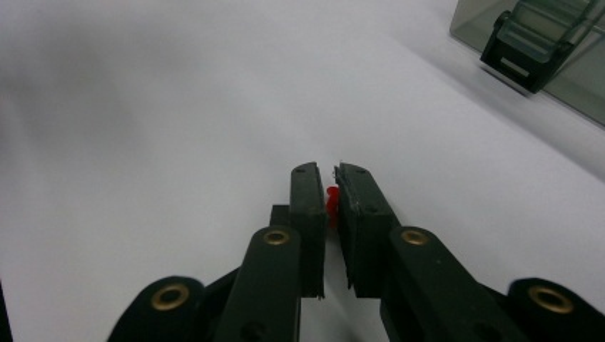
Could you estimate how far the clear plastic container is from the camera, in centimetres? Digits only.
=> 11
